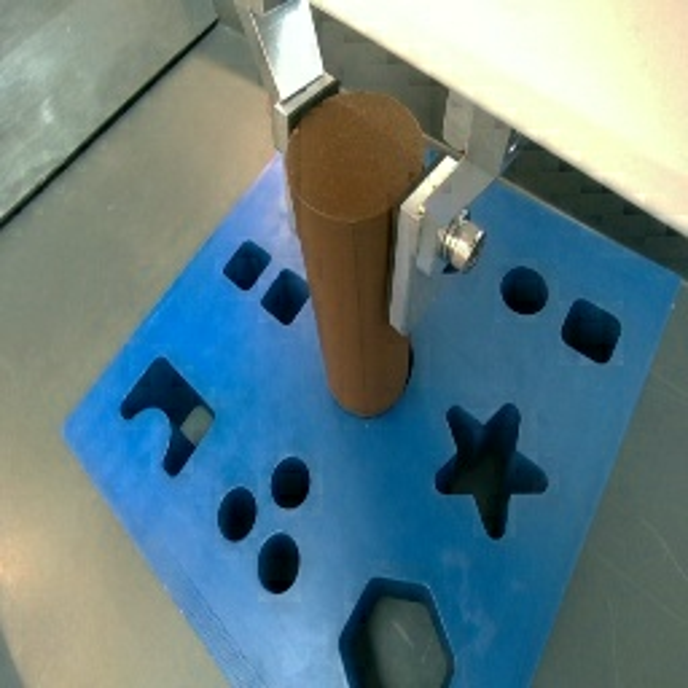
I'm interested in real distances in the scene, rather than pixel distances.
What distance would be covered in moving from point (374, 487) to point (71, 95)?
1.373ft

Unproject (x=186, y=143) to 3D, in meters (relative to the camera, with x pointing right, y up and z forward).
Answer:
(-0.138, 0.139, 0.385)

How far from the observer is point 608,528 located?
0.21 m

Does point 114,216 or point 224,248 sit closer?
point 224,248

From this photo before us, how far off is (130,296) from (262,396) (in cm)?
17.1

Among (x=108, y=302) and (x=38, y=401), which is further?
(x=108, y=302)

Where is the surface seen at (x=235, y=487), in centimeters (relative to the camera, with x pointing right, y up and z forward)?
(-4.7, -5.0, 19.5)

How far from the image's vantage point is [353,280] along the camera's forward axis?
125mm

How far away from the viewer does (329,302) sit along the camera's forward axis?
0.451 ft

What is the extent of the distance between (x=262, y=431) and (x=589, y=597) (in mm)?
169

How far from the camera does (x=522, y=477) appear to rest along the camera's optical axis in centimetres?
18.8

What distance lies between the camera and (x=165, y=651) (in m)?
0.22

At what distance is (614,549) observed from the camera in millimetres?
205

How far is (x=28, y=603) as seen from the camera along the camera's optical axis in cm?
24.1

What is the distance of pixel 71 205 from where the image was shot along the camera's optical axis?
378mm

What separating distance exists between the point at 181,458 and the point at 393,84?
0.27m

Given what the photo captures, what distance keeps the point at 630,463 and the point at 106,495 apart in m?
0.27

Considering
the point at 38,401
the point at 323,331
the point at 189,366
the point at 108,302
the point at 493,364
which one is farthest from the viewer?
the point at 108,302

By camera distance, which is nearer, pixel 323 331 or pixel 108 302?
pixel 323 331

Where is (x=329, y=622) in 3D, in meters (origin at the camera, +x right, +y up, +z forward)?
(-0.003, -0.084, 0.167)

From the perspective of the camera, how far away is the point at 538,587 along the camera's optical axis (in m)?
0.16

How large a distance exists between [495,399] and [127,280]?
28.1cm

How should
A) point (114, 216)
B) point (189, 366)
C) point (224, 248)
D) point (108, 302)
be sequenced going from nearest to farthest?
point (189, 366) → point (224, 248) → point (108, 302) → point (114, 216)
